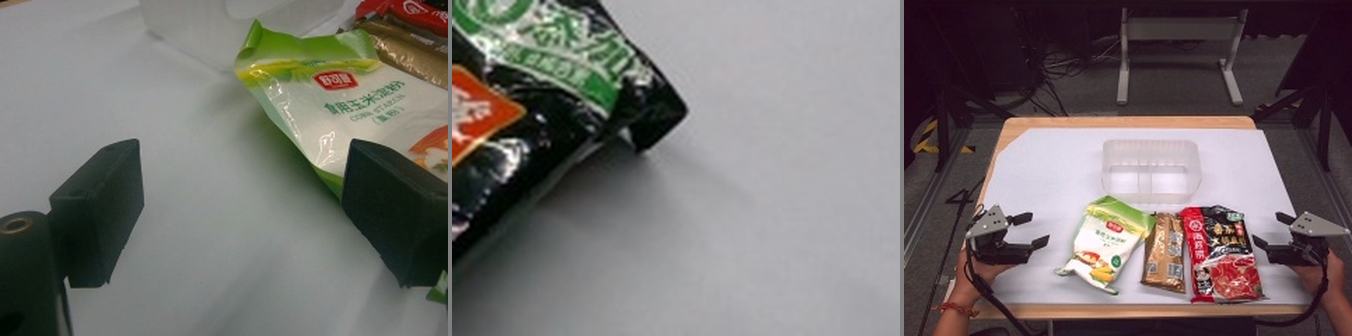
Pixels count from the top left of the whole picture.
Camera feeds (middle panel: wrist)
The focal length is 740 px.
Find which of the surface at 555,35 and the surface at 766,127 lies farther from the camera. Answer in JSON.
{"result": "surface at 766,127"}
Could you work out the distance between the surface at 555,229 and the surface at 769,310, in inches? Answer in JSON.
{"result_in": 1.8}
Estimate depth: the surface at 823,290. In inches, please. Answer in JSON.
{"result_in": 5.8}
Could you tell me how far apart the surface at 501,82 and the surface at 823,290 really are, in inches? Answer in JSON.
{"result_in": 2.9}
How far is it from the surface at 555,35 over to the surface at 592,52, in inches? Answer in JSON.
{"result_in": 0.3}
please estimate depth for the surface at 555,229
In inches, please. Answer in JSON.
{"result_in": 5.8}
